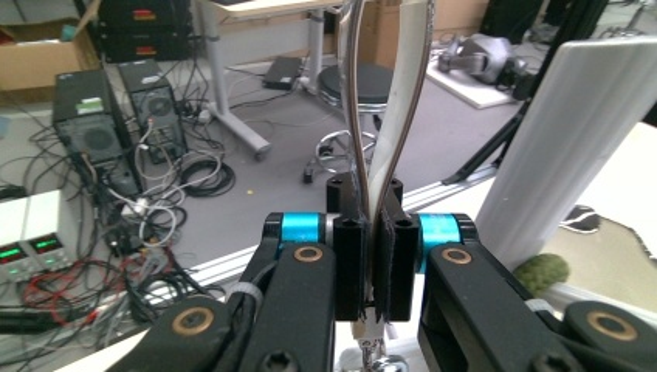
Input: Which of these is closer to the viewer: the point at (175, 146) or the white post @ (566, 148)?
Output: The white post @ (566, 148).
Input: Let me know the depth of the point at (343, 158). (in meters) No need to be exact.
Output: Looks like 1.46m.
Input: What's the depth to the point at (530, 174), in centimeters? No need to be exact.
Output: The camera is 8cm from the point at (530, 174).
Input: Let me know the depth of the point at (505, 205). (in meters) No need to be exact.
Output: Around 0.09m.
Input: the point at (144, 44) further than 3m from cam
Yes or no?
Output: No
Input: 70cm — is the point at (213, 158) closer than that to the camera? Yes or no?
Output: No
